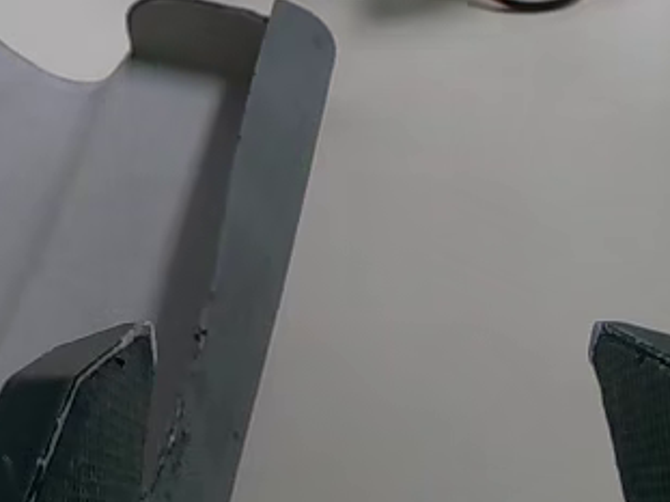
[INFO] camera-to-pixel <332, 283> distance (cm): 20.9
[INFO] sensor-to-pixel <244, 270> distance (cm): 17.3
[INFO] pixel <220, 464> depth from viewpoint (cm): 15.3
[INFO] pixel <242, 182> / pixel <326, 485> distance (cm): 6.6
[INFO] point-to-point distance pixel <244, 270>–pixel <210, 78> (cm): 8.8
